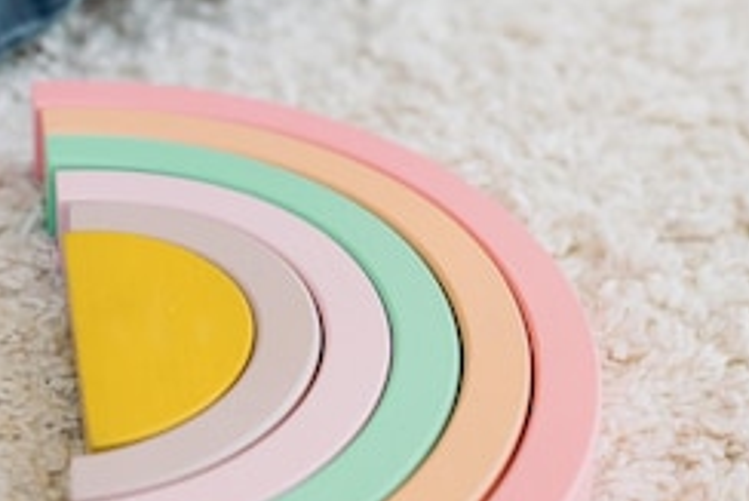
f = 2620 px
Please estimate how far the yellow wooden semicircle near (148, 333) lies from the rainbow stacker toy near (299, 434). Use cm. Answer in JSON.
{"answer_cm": 6.5}
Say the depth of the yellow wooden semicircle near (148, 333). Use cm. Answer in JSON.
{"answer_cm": 81.3}
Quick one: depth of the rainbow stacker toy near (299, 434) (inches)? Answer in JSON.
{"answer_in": 30.6}
